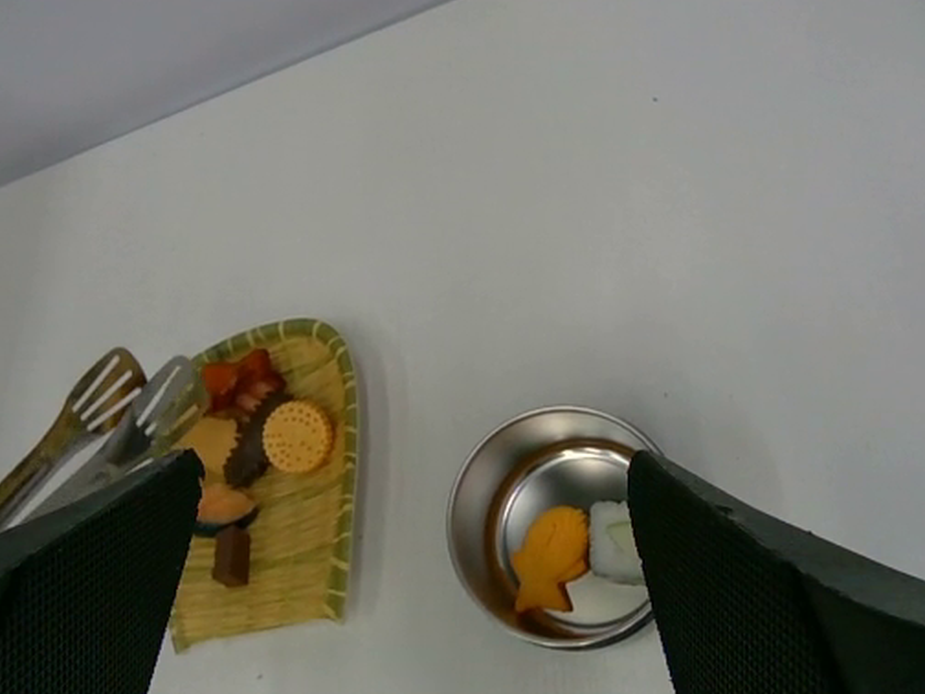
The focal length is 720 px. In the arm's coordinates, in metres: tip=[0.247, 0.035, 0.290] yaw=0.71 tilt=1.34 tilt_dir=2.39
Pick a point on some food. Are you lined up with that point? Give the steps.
Food: at (549, 560)
Spot straight below the gripper: (628, 606)
Offset right in the picture ≈ -0.037 m
Offset up in the picture ≈ 0.023 m
Picture right, in the arm's axes = (cos(yaw), sin(yaw)) = (cos(0.71), sin(0.71)) = (0.758, 0.652)
Picture up, in the arm's axes = (-sin(yaw), cos(yaw)) = (-0.652, 0.758)
Move = offset right × picture right + offset up × picture up = -0.037 × (0.758, 0.652) + 0.023 × (-0.652, 0.758) = (-0.043, -0.007) m
Target = tip + move = (0.247, 0.035) + (-0.043, -0.007) = (0.204, 0.028) m
Length of the move = √((-0.043)² + (-0.007)²) = 0.044 m
Lined up (within 0.02 m)? 0.044 ≥ 0.02, so no
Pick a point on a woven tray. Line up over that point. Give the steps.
Woven tray: at (301, 533)
Spot straight below the gripper: (628, 606)
Offset right in the picture ≈ -0.198 m
Offset up in the picture ≈ 0.053 m
Picture right, in the arm's axes = (cos(yaw), sin(yaw)) = (cos(0.71), sin(0.71)) = (0.758, 0.652)
Picture up, in the arm's axes = (-sin(yaw), cos(yaw)) = (-0.652, 0.758)
Move = offset right × picture right + offset up × picture up = -0.198 × (0.758, 0.652) + 0.053 × (-0.652, 0.758) = (-0.185, -0.089) m
Target = tip + move = (0.247, 0.035) + (-0.185, -0.089) = (0.062, -0.054) m
Length of the move = √((-0.185)² + (-0.089)²) = 0.205 m
Lined up before the move (within 0.02 m)? 0.205 ≥ 0.02, so no
